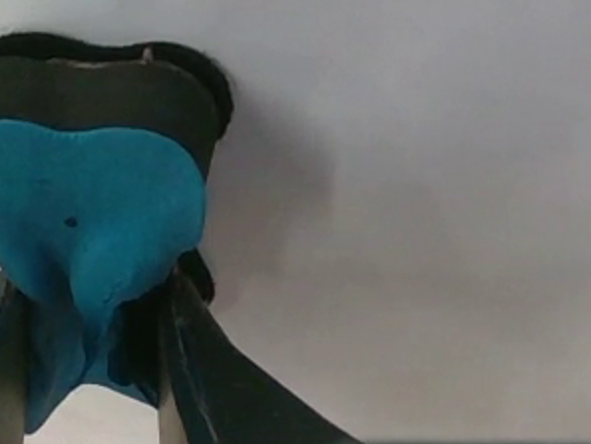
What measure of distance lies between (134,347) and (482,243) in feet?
0.18

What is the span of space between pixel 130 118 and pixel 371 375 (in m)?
0.09

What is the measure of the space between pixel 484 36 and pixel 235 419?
2.17 inches

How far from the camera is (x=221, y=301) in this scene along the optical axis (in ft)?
0.53

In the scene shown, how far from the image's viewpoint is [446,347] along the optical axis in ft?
0.55

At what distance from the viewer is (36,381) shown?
12.8cm

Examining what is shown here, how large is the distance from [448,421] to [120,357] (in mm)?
87

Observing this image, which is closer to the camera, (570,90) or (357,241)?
(570,90)

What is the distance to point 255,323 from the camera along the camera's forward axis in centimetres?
16.7

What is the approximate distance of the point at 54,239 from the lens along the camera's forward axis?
0.380 ft

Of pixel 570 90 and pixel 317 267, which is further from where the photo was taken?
pixel 317 267

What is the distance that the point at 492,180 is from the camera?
0.13 metres

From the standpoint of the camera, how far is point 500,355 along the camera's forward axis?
16.7cm

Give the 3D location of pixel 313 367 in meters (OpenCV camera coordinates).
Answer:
(0.003, 0.029, 0.178)

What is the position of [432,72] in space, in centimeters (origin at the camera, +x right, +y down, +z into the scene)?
(1.7, -1.9, 11.3)

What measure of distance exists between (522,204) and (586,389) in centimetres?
5.7

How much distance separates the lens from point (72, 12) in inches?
4.29

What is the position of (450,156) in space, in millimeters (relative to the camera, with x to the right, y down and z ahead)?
(21, -9, 125)

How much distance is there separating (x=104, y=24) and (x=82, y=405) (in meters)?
0.13

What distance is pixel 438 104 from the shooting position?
11.8 centimetres

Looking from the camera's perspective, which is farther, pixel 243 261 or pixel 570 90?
pixel 243 261
